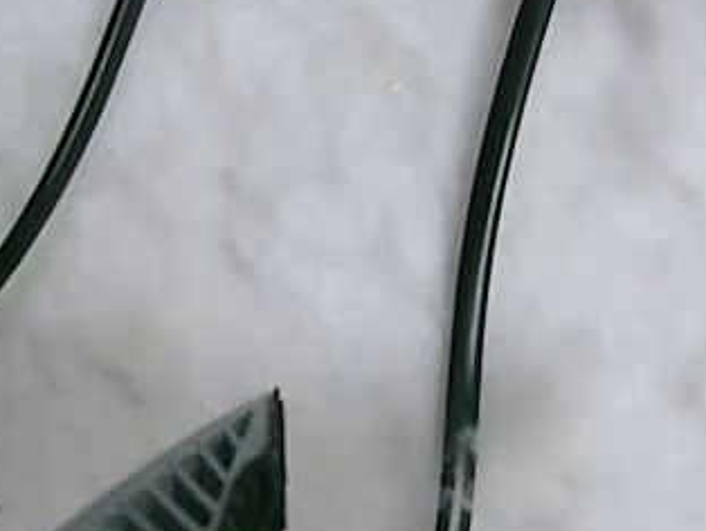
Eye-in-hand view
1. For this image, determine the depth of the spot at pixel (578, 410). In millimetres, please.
The camera is 151 mm from the spot at pixel (578, 410).
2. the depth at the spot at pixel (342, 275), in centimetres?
About 15.8 cm.
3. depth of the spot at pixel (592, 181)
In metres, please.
About 0.152 m.
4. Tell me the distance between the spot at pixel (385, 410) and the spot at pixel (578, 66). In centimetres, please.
I'd say 5.9 cm.
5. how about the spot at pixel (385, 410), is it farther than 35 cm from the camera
No
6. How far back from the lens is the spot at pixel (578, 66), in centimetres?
Close to 15.4 cm.
